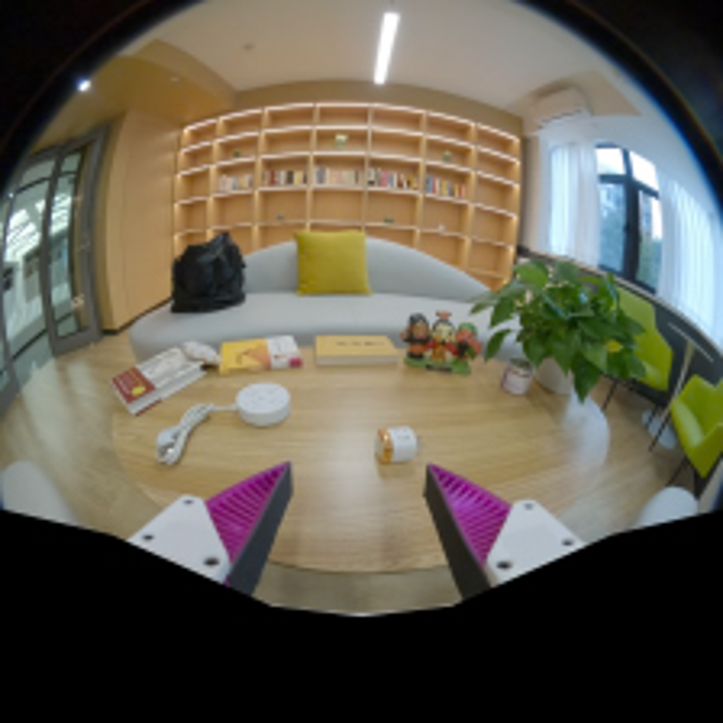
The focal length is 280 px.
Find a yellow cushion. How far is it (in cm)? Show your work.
Pixel: (334, 263)
Edges: (298, 263), (366, 263)
Apparent size = 366 - 298 = 68 px
Actual size: about 36.6 cm
Depth = focal length * actual size / apparent size = 280 * 36.6 / 68 = 150.7 cm
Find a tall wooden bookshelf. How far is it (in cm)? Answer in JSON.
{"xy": [443, 185], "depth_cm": 252.9}
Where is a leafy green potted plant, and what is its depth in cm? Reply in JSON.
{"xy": [572, 321], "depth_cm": 47.3}
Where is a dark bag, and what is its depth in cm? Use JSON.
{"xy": [208, 275], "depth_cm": 105.4}
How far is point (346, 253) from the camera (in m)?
1.44
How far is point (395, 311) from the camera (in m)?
1.29
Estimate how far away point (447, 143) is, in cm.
218.7
